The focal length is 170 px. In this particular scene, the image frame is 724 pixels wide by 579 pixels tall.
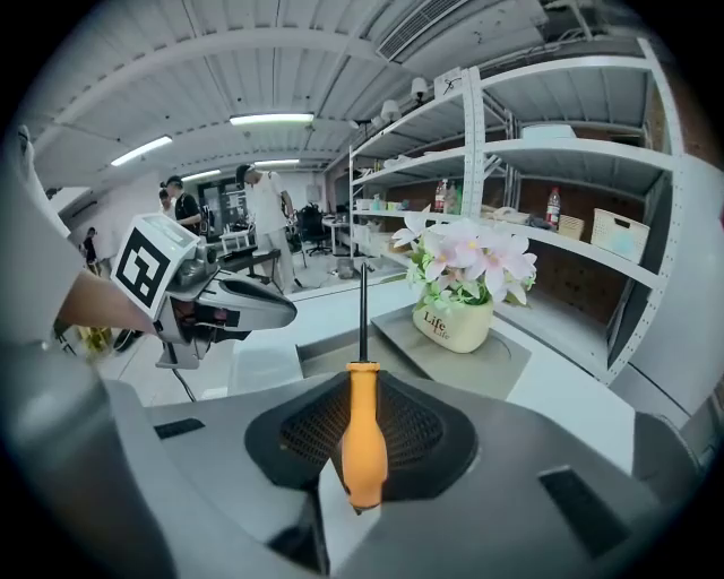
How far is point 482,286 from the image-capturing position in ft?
0.628

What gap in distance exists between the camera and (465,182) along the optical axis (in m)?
0.810

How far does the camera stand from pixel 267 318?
16.4cm

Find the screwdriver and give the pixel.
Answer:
(363, 435)

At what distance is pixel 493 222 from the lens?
0.727m

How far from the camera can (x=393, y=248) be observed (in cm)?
177.5

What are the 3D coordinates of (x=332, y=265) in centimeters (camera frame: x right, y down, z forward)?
(-61.1, -46.9, 322.9)

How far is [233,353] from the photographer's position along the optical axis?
0.279 m

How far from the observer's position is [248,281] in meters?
0.194

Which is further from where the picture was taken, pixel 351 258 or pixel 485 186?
pixel 351 258

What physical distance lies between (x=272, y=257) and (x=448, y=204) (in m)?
1.680

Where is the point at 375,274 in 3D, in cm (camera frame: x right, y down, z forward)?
(11.6, -16.0, 177.2)

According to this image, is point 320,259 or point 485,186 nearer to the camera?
point 485,186

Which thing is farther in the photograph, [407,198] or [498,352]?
[407,198]

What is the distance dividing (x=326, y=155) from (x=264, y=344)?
18.335 feet

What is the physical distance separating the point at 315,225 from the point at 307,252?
73.4cm

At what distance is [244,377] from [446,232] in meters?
0.367

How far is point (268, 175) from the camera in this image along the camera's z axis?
150.5 cm
